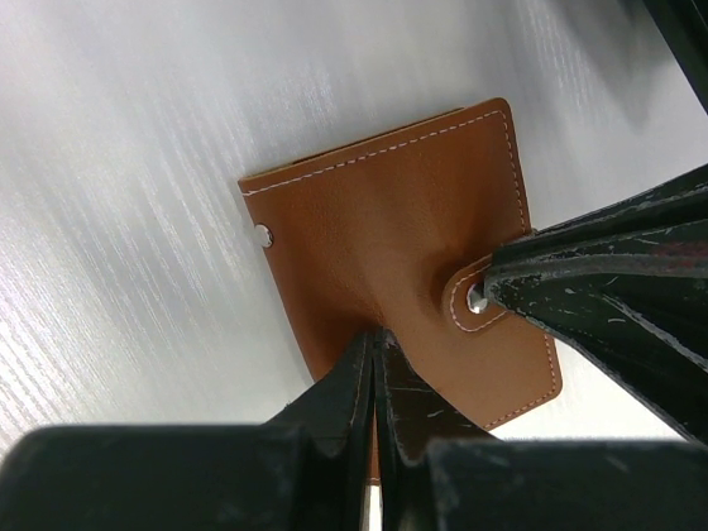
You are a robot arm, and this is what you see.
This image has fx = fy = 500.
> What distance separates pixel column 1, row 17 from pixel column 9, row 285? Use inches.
2.5 inches
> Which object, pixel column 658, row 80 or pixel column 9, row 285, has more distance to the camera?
pixel column 658, row 80
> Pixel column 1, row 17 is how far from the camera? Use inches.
4.5 inches
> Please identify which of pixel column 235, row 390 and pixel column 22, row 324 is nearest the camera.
pixel column 22, row 324
